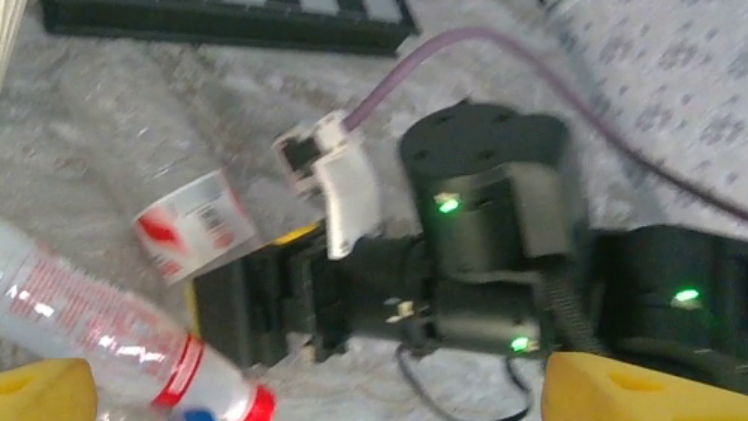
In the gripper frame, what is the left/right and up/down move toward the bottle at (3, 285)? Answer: left 0.158 m and down 0.110 m
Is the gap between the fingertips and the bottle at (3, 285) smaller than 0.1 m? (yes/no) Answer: no
